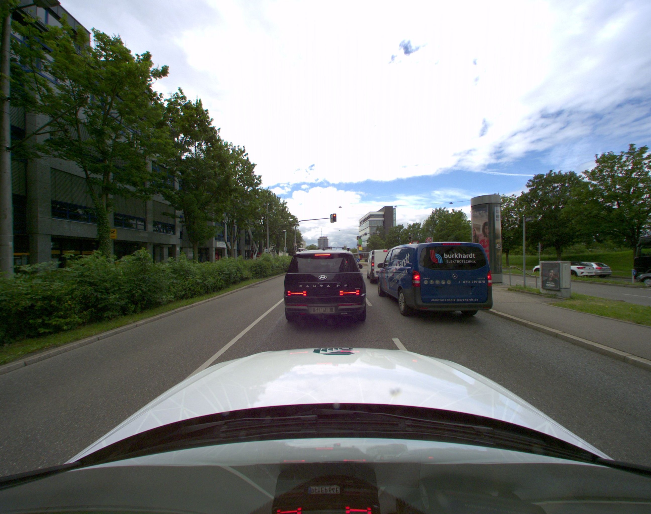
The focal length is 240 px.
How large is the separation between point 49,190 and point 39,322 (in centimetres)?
1383

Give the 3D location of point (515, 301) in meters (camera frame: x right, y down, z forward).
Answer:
(5.60, 1.37, 7.35)

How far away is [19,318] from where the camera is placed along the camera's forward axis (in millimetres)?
4624

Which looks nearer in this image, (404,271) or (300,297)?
(300,297)

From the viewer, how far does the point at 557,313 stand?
19.3 ft

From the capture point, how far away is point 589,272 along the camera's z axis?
20.3m

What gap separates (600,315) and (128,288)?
11.5 meters

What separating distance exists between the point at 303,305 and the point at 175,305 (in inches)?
225

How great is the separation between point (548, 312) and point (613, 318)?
104cm

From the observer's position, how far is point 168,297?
7549 mm

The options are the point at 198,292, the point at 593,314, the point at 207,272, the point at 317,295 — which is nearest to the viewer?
the point at 317,295

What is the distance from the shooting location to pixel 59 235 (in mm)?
13815

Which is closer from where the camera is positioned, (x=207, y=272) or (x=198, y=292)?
(x=198, y=292)

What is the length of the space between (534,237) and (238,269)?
40.7 metres

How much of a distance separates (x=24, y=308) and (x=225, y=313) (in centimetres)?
372

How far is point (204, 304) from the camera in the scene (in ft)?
29.1

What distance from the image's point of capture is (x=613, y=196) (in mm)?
20908

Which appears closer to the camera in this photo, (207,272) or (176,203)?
(207,272)

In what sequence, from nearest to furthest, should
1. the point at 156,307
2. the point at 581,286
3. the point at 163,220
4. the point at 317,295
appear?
the point at 317,295 → the point at 156,307 → the point at 581,286 → the point at 163,220

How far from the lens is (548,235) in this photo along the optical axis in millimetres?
31535

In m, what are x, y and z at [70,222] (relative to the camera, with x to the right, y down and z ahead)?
(-15.36, -1.94, 14.40)

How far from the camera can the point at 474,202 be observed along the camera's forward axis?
13.8 m

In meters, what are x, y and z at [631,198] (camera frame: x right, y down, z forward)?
(25.59, -4.75, 20.65)
